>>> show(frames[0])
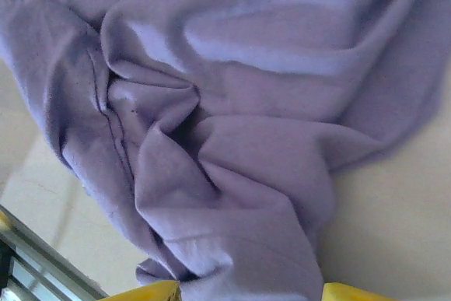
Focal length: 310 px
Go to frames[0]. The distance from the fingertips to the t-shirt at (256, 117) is 83 millimetres.
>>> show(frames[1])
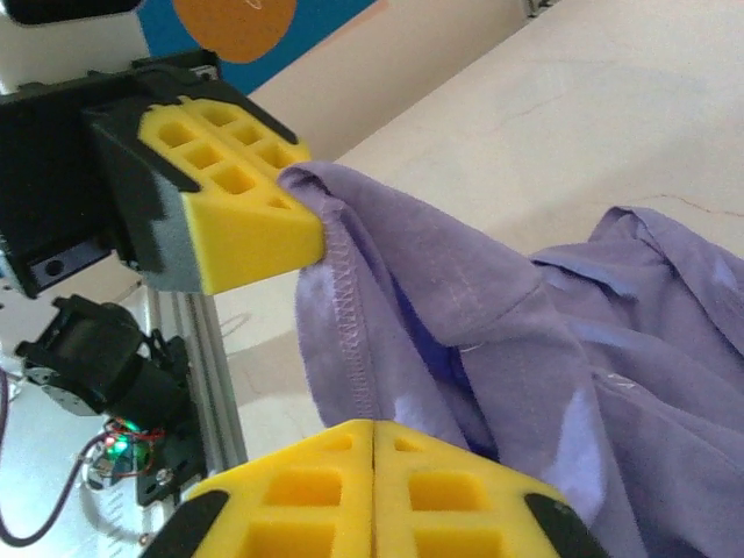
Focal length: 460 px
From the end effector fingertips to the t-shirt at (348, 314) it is 48 millimetres.
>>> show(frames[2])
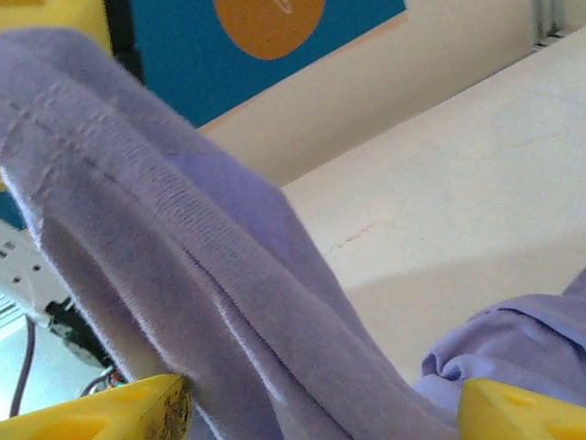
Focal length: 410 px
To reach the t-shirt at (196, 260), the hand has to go left.
